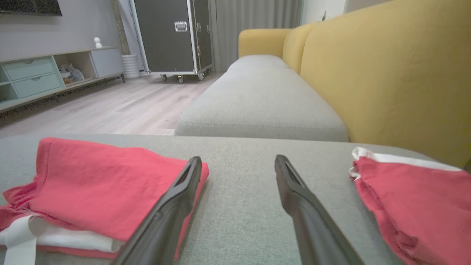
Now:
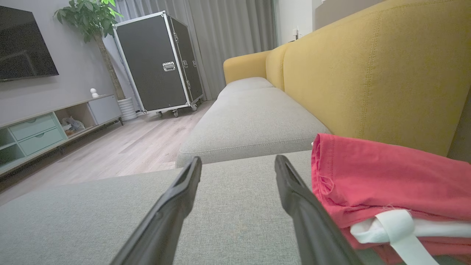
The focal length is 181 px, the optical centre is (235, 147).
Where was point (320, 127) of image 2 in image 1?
[336, 119]
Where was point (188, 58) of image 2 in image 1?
[203, 21]
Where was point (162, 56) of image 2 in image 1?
[175, 13]
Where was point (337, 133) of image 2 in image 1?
[353, 129]
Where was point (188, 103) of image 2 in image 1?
[195, 71]
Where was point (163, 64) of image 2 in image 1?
[175, 23]
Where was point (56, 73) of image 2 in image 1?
[60, 14]
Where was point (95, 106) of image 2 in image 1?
[97, 57]
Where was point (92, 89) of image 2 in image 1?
[96, 39]
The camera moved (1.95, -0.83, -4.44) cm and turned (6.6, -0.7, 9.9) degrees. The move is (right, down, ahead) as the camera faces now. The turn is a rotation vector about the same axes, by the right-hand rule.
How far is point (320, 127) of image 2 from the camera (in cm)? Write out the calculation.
In image 1: (336, 119)
Lens distortion: small
With the camera's turn undone = (336, 119) rotated by (-6.6, 0.7, -9.9) degrees = (333, 123)
Disparity in x = 333 − 320 = 13 px
Pixels from centre = 333 − 235 = 98 px
Depth = (focal length × move right − pixels from centre × move ahead) / disparity = (181 × 1.95 − 98 × (-4.44)) / 13 = (352.95 − (-435.12)) / 13 = 788.07 / 13 = 60.6 cm
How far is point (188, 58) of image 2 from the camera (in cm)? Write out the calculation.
In image 1: (203, 21)
Lens distortion: small
With the camera's turn undone = (203, 21) rotated by (-6.6, 0.7, -9.9) degrees = (189, 56)
Disparity in y = 56 − 58 = -2 px, too small to triangulate
Estimated depth ≈ 276.7 cm
